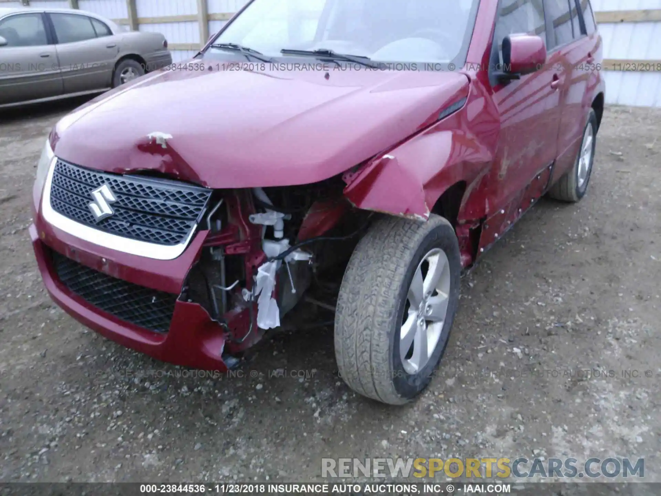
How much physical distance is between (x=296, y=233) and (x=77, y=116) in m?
1.17

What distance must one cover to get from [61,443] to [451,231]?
74.7 inches

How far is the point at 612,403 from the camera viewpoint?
91.0 inches

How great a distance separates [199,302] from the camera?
1.91 m

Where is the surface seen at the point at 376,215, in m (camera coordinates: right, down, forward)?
(0.19, -0.14, 2.10)

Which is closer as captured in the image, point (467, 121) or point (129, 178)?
point (129, 178)

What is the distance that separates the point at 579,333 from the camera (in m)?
2.80

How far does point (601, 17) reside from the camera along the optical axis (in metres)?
7.76

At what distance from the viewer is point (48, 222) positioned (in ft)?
6.86

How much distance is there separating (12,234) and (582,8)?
4.86 meters

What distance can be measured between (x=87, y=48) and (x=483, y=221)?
772 centimetres

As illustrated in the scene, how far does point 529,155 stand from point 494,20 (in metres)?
0.78

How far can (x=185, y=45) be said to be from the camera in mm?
11445

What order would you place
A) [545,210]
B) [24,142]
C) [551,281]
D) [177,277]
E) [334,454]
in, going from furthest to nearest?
[24,142] > [545,210] > [551,281] > [334,454] > [177,277]

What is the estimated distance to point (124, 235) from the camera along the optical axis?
186 cm

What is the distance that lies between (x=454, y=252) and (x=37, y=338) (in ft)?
7.53

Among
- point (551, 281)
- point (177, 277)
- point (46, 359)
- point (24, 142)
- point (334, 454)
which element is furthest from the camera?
point (24, 142)

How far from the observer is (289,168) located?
5.54 ft

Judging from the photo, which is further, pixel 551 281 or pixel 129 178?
pixel 551 281

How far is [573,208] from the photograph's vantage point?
4.42m

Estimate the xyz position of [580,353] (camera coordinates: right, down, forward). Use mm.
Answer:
(1303, 547, 2639)

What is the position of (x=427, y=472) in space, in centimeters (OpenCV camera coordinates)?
(38, 89, 201)
